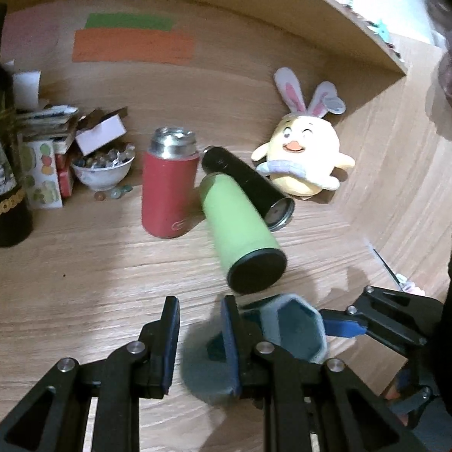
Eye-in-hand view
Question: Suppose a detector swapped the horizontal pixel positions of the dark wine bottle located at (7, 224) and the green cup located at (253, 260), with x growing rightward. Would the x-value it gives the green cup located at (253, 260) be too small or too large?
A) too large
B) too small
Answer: B

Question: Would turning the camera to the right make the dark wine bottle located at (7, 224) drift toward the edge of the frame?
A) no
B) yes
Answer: B

